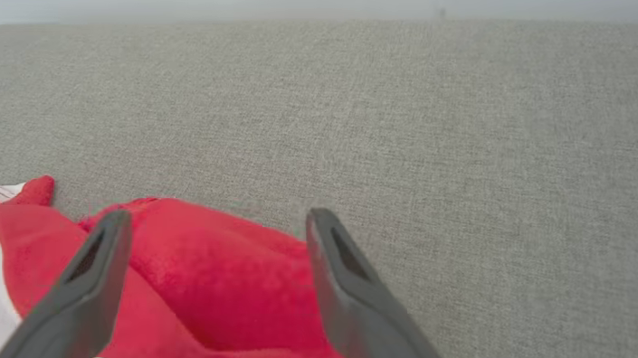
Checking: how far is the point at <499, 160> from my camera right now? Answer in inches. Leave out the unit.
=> 8.9
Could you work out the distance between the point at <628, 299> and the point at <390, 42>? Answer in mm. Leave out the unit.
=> 188
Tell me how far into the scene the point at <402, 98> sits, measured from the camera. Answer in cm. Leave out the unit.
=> 26.0
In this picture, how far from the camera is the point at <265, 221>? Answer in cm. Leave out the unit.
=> 21.3
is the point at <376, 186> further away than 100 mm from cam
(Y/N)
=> Y.
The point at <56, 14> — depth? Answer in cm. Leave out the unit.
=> 57.1
